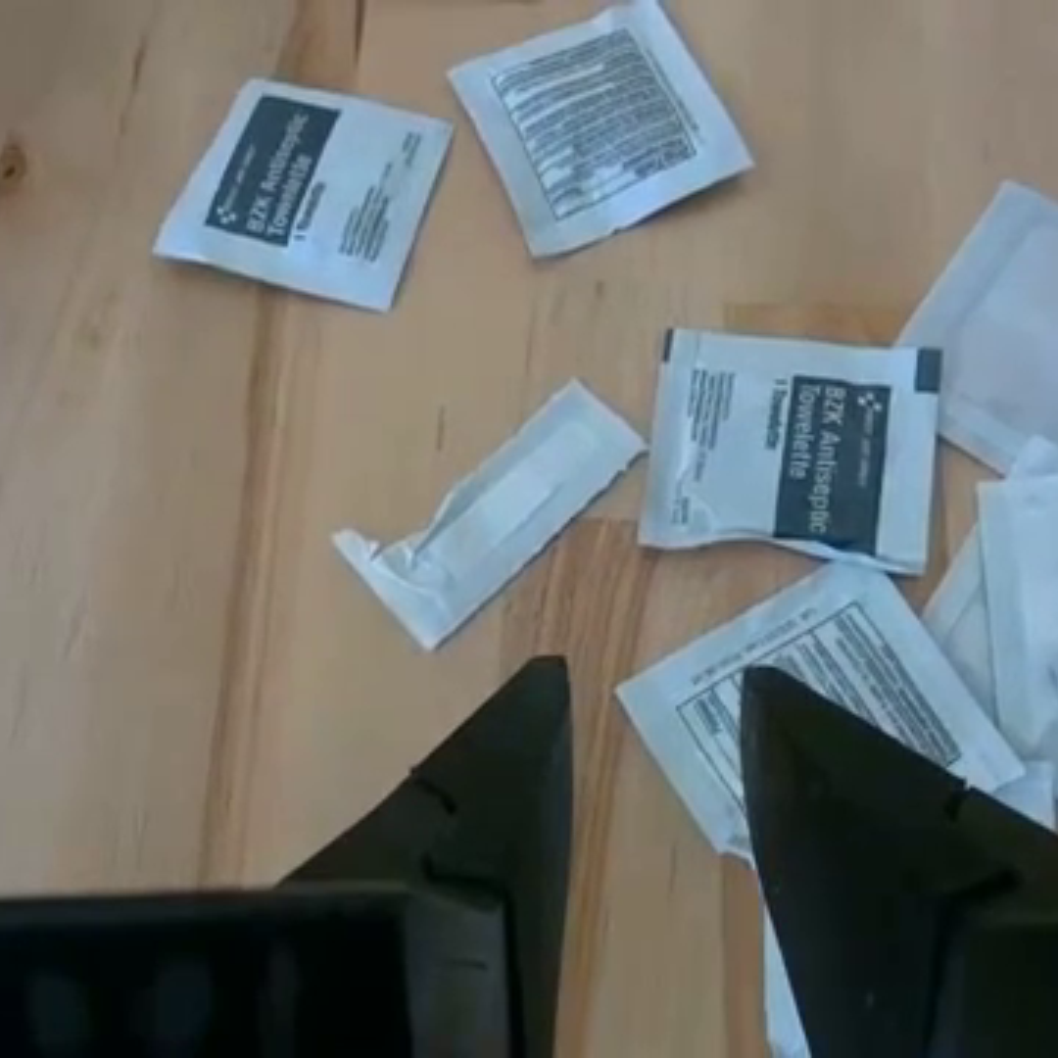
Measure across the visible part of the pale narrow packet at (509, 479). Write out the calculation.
Physical size ≈ 5.9 cm
Endpoints: (380, 595), (598, 401)
Size in pixels = √((598 − 380)² + (595 − 401)²) = 292 px
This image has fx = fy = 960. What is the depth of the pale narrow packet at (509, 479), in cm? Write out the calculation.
Depth = focal length × physical size ÷ size in pixels = 960 × 5.9 ÷ 292 = 19.4 cm
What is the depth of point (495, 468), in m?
0.196
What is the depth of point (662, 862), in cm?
17.5
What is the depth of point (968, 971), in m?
0.057
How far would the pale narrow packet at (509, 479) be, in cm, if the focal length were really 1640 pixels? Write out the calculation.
Depth = focal length × physical size ÷ size in pixels = 1640 × 5.9 ÷ 292 = 33.1 cm
